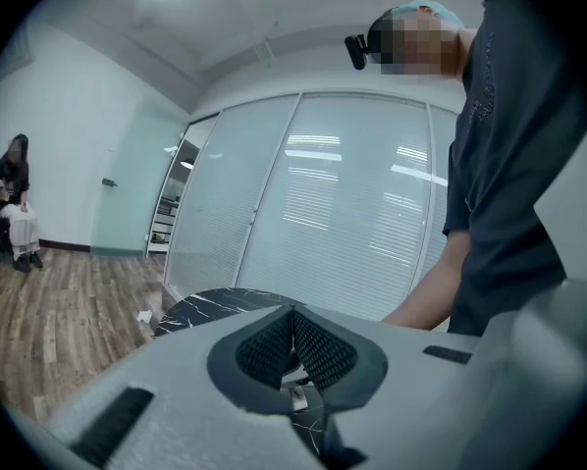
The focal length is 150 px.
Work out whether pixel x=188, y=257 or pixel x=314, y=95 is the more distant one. pixel x=188, y=257
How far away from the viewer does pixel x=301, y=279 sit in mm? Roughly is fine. roughly 908 mm
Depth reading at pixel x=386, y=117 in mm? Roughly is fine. roughly 831 mm
